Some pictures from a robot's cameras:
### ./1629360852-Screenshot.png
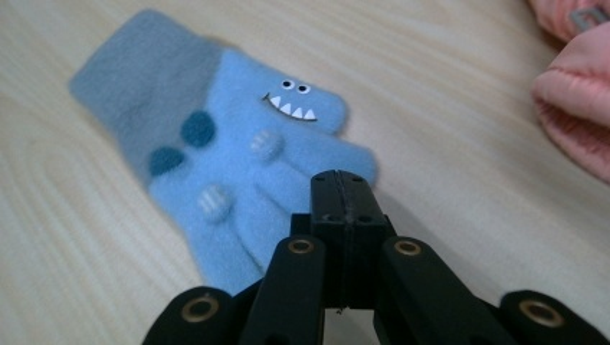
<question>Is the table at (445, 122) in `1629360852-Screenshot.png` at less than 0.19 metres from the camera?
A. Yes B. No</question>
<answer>A.</answer>
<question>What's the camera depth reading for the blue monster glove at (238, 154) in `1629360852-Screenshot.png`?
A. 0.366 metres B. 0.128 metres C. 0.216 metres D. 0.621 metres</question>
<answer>B.</answer>
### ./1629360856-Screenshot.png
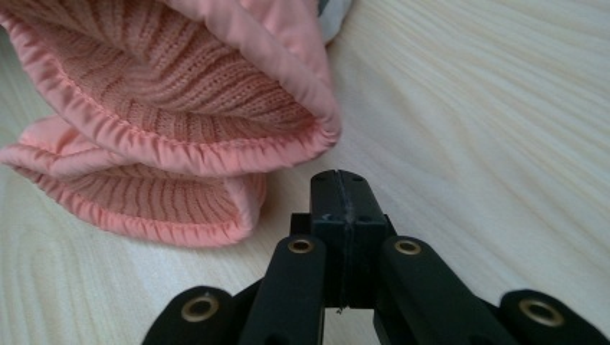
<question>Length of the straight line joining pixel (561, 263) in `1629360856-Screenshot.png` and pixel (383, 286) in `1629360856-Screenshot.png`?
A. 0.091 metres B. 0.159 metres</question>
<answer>A.</answer>
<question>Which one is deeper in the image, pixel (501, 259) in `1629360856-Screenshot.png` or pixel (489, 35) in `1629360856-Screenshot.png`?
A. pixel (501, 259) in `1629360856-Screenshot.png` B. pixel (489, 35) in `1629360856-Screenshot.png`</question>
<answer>B.</answer>
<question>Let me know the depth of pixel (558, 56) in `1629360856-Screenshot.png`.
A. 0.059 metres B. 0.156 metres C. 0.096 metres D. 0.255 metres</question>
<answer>B.</answer>
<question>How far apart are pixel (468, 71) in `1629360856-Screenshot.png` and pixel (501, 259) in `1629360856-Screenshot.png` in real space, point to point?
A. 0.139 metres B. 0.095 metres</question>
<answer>B.</answer>
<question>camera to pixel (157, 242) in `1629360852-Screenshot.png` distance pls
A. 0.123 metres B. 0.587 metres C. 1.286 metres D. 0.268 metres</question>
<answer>A.</answer>
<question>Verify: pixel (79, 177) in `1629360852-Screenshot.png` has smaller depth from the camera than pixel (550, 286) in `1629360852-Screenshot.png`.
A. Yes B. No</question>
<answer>B.</answer>
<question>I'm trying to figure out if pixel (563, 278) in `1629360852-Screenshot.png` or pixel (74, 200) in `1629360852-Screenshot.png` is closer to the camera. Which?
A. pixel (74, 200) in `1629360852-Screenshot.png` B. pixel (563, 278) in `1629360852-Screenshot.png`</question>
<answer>B.</answer>
